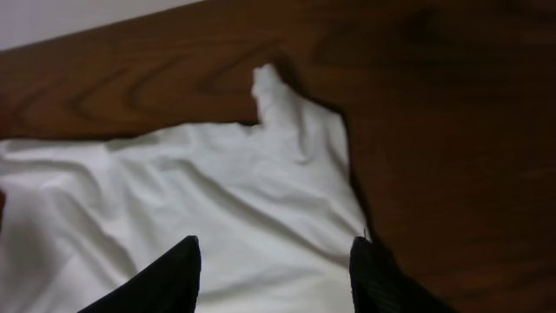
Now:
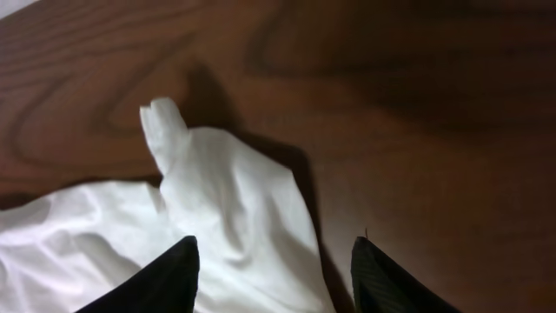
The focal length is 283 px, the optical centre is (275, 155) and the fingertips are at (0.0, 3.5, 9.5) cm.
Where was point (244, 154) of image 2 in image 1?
[310, 104]
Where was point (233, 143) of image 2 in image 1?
[302, 99]
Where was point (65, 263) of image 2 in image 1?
[162, 178]
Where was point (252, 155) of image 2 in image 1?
[315, 105]
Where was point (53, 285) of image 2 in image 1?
[145, 197]
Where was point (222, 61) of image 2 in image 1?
[299, 54]
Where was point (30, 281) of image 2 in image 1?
[129, 191]
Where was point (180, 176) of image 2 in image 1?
[279, 104]
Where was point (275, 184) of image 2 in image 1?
[330, 119]
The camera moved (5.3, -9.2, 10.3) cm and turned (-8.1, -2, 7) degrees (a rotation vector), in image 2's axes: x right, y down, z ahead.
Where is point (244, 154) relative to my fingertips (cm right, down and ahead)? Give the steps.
Match in image 1: (310, 104)
Lens distortion: small
With the camera's turn undone = (310, 104) rotated by (8.1, 2, -7) degrees = (312, 56)
Disparity in y = 56 − 154 = -98 px
Pixels from centre = 56 − 155 = -99 px
Depth = (focal length × move down − pixels from centre × move ahead) ÷ disparity = (283 × (-9.2) − (-99) × 10.3) ÷ (-98) = (-2603.6 − (-1019.7)) ÷ (-98) = -1583.9 ÷ (-98) = 16.2 cm
Right of the camera = (x − centre x) × depth ÷ focal length = (244 − 275) × 16.2 ÷ 283 = -1.8 cm
Down from the camera = (y − centre y) × depth ÷ focal length = (154 − 155) × 16.2 ÷ 283 = -0.1 cm
Offset = (right, down, depth) − fingertips = (-1.8, -0.1, 16.2) − (0.0, 3.5, 9.5) = (-1.8, -3.6, 6.7) cm
Would closing now pinch that exact spot? no
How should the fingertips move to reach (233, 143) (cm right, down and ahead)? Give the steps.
Match in image 1: (302, 99)
Lens distortion: small
With the camera's turn undone = (302, 99) rotated by (8.1, 2, -7) degrees = (303, 52)
Disparity in y = 52 − 143 = -91 px
Pixels from centre = 52 − 155 = -103 px
Depth = (focal length × move down − pixels from centre × move ahead) ÷ disparity = (283 × (-9.2) − (-103) × 10.3) ÷ (-91) = (-2603.6 − (-1060.9)) ÷ (-91) = -1542.7 ÷ (-91) = 17.0 cm
Right of the camera = (x − centre x) × depth ÷ focal length = (233 − 275) × 17.0 ÷ 283 = -2.5 cm
Down from the camera = (y − centre y) × depth ÷ focal length = (143 − 155) × 17.0 ÷ 283 = -0.7 cm
Offset = (right, down, depth) − fingertips = (-2.5, -0.7, 17.0) − (0.0, 3.5, 9.5) = (-2.5, -4.2, 7.5) cm
Would closing now pinch that exact spot? no
